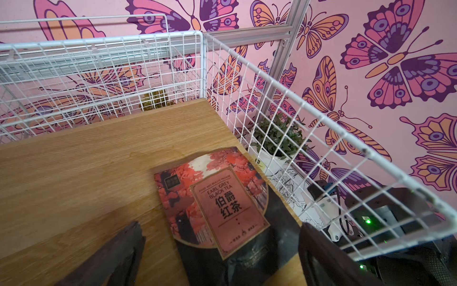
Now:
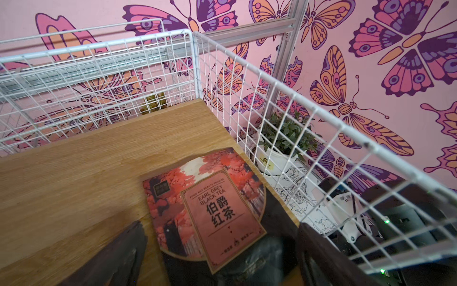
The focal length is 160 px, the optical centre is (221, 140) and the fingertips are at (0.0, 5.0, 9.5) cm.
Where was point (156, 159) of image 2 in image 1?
[164, 154]
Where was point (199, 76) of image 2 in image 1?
[205, 76]
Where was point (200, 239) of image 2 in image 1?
[211, 229]
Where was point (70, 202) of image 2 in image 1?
[80, 191]
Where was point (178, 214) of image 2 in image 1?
[189, 206]
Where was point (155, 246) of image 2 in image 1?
[168, 235]
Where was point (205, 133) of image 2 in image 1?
[210, 132]
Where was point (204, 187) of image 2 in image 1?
[213, 182]
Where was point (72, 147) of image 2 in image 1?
[79, 138]
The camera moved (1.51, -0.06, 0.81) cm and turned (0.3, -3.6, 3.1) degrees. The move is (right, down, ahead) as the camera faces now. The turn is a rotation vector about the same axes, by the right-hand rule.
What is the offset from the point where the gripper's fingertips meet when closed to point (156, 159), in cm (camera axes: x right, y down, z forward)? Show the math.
Same point in image 1: (164, 154)
Lens distortion: small
With the camera's turn undone = (164, 154) rotated by (-0.3, 3.6, -3.1) degrees = (176, 157)
Disparity in x = 176 - 156 = 20 px
Pixels from centre = 176 - 221 = -45 px
Depth = (focal length * move right - pixels from centre * move ahead) / disparity = (160 * 1.51 - (-45) * 0.81) / 20 = (241.6 - (-36.45)) / 20 = 278.05 / 20 = 13.9 cm
Right of the camera = (x - centre x) * depth / focal length = (156 - 221) * 13.9 / 160 = -5.6 cm
Down from the camera = (y - centre y) * depth / focal length = (159 - 140) * 13.9 / 160 = 1.7 cm
Offset = (right, down, depth) - fingertips = (-5.6, 1.7, 13.9) - (0.0, 5.0, 9.5) = (-5.6, -3.3, 4.4) cm
Would closing now pinch that exact spot? no
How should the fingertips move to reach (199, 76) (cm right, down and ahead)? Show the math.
Same point in image 1: (205, 76)
Lens distortion: small
With the camera's turn undone = (205, 76) rotated by (-0.3, 3.6, -3.1) degrees = (212, 78)
Disparity in x = 212 - 199 = 13 px
Pixels from centre = 212 - 221 = -9 px
Depth = (focal length * move right - pixels from centre * move ahead) / disparity = (160 * 1.51 - (-9) * 0.81) / 13 = (241.6 - (-7.29)) / 13 = 248.89 / 13 = 19.1 cm
Right of the camera ≈ -2.6 cm
Down from the camera ≈ -7.1 cm
Offset = (right, down, depth) - fingertips = (-2.6, -7.1, 19.1) - (0.0, 5.0, 9.5) = (-2.6, -12.1, 9.6) cm
Would closing now pinch that exact spot? no
